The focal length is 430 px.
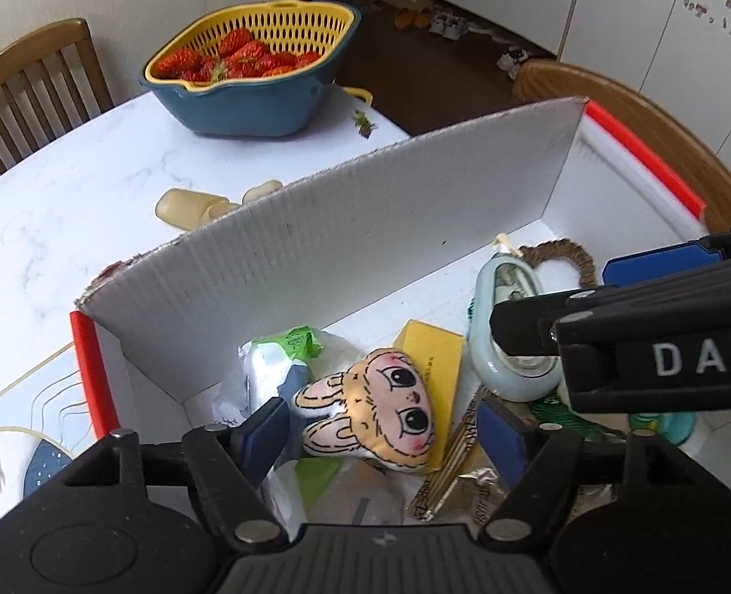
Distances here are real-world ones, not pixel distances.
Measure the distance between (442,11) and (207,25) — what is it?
2.229 m

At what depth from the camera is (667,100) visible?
4.067ft

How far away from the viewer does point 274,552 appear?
5.6 cm

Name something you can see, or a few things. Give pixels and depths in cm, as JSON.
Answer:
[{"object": "rabbit-face plush", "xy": [376, 408], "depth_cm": 16.3}, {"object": "brown scrunchie", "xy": [566, 260], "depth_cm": 27.3}, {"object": "pale green correction tape dispenser", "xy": [508, 380], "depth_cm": 19.1}, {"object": "green-white packet", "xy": [279, 356], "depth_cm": 19.3}, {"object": "yellow box", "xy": [436, 362], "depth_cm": 20.4}]

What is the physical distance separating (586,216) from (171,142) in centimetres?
36.0

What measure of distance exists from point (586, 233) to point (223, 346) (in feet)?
0.777

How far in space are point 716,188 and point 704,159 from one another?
0.032m

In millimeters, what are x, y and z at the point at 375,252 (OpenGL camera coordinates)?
(5, 23, -225)

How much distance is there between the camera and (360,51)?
1919 millimetres

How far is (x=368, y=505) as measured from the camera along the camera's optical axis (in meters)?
0.178

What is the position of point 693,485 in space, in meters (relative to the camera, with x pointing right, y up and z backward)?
(0.062, -0.036, -0.058)

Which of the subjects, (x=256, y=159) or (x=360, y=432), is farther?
(x=256, y=159)

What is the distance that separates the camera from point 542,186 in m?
0.260

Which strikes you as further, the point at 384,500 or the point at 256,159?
the point at 256,159

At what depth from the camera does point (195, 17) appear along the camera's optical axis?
912mm

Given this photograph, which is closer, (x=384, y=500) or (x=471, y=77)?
(x=384, y=500)

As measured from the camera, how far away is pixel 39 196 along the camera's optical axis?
334mm

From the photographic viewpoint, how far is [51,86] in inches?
29.36
